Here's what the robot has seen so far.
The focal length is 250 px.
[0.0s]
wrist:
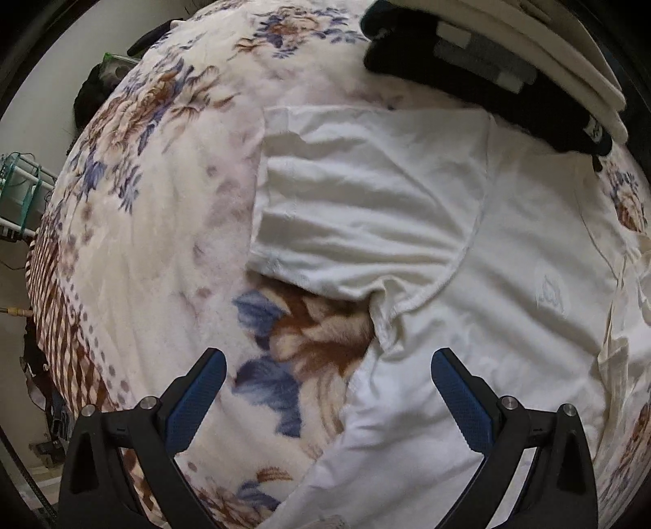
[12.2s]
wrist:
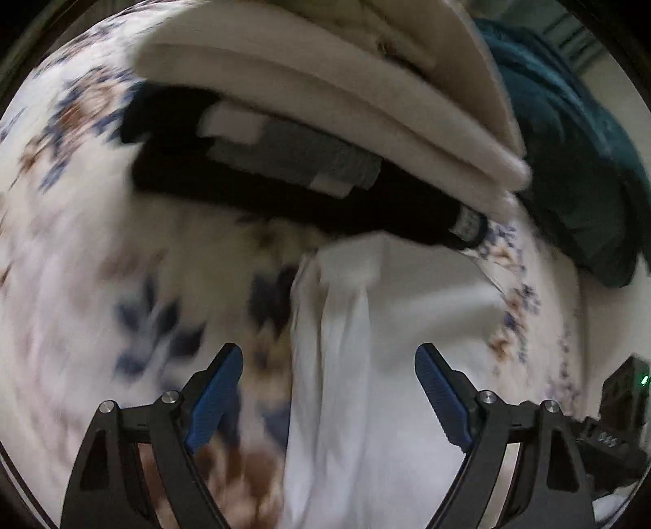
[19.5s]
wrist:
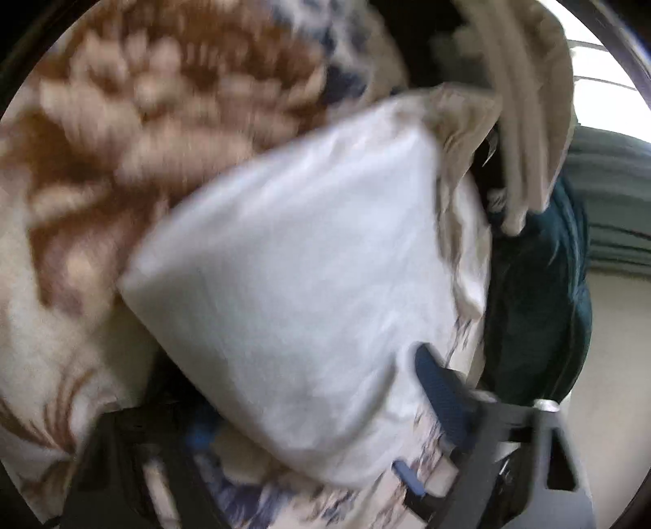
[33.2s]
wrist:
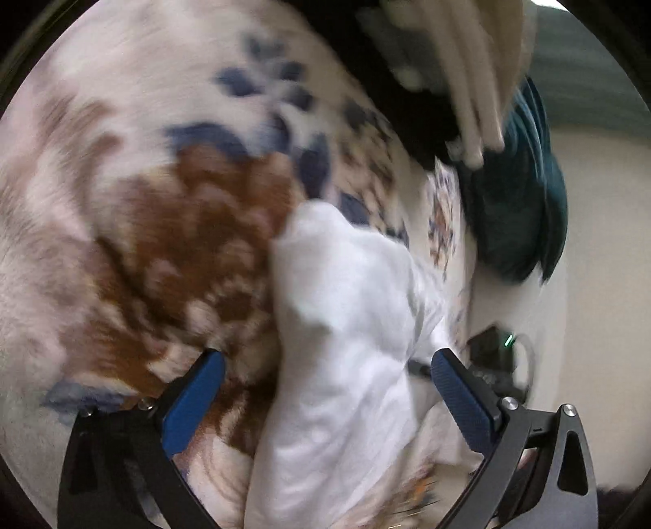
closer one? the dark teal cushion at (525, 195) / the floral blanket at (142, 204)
The floral blanket
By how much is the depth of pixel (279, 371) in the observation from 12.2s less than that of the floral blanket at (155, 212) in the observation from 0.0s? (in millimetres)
101 mm
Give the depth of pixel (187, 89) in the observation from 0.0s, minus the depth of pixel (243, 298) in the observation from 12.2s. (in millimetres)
137 mm
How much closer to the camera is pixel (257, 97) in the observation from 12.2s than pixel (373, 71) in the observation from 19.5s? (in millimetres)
60 mm
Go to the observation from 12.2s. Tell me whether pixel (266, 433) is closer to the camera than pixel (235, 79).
No
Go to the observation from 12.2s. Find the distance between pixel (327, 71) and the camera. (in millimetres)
71 mm
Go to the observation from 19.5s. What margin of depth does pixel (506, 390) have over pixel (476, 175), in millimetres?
333 mm
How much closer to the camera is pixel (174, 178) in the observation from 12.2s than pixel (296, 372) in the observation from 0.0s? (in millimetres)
77 mm
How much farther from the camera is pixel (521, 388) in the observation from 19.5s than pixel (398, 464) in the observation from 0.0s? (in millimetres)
370 mm
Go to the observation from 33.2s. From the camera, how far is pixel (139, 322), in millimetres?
65 mm
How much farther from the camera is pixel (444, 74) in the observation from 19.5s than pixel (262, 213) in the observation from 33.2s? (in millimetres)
72 mm
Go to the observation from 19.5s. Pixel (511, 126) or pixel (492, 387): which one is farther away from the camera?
Pixel (492, 387)
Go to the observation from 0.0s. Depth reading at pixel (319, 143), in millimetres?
222 mm
